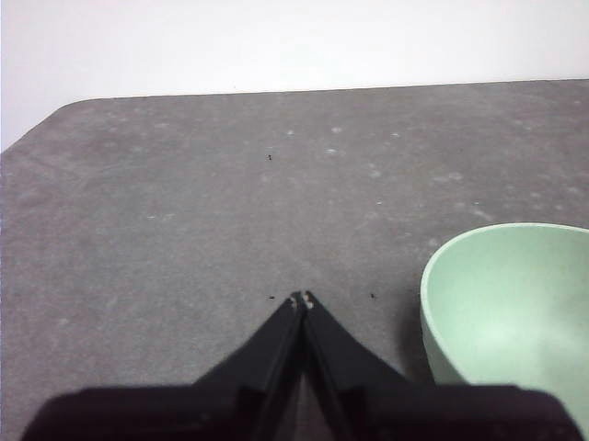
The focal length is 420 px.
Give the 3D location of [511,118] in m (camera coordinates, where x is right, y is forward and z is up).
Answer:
(0.305, 0.612, 0.150)

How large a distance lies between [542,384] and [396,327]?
0.087 metres

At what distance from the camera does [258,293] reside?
0.311 metres

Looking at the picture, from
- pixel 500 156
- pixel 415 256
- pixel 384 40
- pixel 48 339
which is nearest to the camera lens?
pixel 48 339

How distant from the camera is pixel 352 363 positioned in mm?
87

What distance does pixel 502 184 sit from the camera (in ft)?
1.464

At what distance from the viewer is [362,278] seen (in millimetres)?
322

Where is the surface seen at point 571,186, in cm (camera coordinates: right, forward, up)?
(28.1, 43.7, 3.6)

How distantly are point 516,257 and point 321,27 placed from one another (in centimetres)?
59.4

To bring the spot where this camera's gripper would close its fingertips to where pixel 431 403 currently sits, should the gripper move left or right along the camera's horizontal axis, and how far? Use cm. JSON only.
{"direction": "right", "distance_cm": 1.7}

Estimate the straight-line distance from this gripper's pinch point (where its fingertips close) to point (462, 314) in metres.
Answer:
0.144

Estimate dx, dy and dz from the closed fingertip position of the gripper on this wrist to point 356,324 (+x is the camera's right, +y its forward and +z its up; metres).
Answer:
(0.037, 0.149, -0.043)

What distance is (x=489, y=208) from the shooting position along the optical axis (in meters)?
0.407

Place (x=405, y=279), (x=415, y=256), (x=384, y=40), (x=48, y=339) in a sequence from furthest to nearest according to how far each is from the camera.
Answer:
(x=384, y=40)
(x=415, y=256)
(x=405, y=279)
(x=48, y=339)

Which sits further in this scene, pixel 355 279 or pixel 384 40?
pixel 384 40

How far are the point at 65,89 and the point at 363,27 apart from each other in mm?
530

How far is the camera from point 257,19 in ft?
2.312

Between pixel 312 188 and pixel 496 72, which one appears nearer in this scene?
pixel 312 188

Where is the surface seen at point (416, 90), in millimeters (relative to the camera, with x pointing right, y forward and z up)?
(204, 744, 232)

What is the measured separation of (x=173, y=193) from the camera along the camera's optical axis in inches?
17.43

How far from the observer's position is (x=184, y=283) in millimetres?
321

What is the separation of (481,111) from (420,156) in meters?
0.203

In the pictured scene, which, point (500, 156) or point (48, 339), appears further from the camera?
point (500, 156)

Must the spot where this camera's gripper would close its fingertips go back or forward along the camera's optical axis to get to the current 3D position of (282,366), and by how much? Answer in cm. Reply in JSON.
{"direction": "back", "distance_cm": 4.3}

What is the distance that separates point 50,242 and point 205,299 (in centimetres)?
17.0

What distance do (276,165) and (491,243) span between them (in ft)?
0.978

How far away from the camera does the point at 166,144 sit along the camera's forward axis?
22.01 inches
